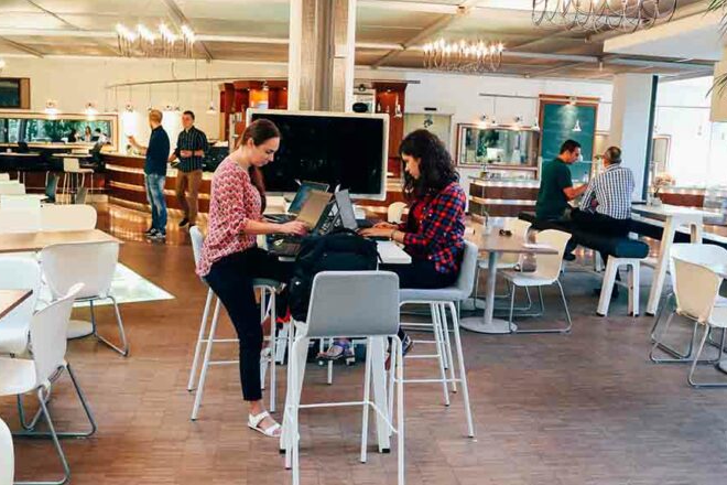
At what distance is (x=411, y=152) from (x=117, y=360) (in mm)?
2587

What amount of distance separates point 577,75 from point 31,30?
34.8 ft

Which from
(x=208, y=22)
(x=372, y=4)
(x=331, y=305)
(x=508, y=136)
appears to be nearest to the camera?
(x=331, y=305)

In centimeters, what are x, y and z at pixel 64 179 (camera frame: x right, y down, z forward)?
(-665, -141, 1596)

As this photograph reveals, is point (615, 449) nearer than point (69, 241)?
Yes

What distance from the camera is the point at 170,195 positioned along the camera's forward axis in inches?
540

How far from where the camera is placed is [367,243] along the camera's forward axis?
330 cm

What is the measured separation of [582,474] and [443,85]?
532 inches

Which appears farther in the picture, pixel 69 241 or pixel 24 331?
pixel 69 241

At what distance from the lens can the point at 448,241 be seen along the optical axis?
150 inches

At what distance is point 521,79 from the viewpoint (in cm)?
1652

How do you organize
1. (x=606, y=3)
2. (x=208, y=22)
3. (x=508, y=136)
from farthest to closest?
(x=508, y=136), (x=208, y=22), (x=606, y=3)

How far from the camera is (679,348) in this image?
5943mm

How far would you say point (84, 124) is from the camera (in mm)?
17019

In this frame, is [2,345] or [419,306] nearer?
[2,345]

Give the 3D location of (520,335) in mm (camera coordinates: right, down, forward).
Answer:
(1325, 787, 6158)

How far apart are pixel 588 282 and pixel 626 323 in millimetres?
1893

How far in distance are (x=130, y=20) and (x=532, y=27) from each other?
5.68 m

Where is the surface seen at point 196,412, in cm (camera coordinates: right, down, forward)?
(-93, 95, 402)

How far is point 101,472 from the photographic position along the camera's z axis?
11.0ft

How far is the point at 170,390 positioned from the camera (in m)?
4.46

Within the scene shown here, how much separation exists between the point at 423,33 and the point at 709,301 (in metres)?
7.10

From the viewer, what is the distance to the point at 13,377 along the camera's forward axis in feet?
10.6
